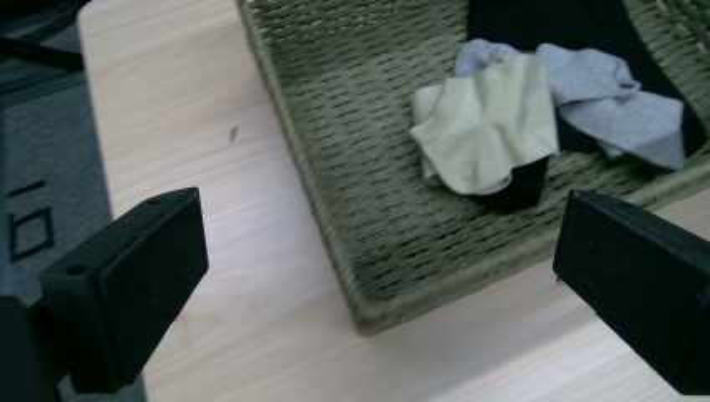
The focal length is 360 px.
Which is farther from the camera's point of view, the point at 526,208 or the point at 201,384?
the point at 526,208

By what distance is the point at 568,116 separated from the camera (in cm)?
29.2

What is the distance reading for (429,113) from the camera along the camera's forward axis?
284mm

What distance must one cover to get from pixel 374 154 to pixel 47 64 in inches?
49.88

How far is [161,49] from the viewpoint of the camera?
35.4 cm

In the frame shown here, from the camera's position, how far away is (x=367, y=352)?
0.251 metres

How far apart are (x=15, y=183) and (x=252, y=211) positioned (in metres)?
1.123

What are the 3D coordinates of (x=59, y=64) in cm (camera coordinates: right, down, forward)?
(-88.9, -41.2, 108.4)

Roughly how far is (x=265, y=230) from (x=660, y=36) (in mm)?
401

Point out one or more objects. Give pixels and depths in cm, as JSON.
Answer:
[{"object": "yellow sock", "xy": [489, 126], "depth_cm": 26.0}, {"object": "grey sock", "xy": [608, 101], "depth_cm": 27.8}]

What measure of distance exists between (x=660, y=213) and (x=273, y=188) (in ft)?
1.009

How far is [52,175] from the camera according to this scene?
1012 millimetres

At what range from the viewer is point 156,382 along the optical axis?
0.248 m

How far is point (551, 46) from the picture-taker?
0.321 metres

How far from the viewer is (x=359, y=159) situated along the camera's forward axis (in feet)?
0.979

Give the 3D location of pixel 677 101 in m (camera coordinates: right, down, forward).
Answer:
(0.265, -0.082, 0.297)

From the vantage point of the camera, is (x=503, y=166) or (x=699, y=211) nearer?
(x=503, y=166)

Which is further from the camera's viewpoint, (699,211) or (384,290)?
(699,211)
